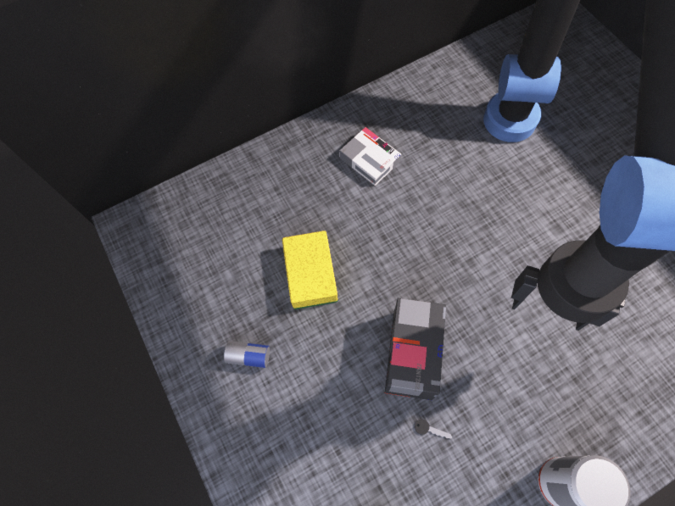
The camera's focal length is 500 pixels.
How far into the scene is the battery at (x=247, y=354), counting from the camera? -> 73.6cm.
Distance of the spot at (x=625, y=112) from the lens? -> 91.9cm.
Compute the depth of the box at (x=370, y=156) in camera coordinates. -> 87.0cm.
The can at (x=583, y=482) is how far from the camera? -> 57.6cm.
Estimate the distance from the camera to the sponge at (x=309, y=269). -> 77.8cm.
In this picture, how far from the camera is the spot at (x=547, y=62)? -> 75.7cm.
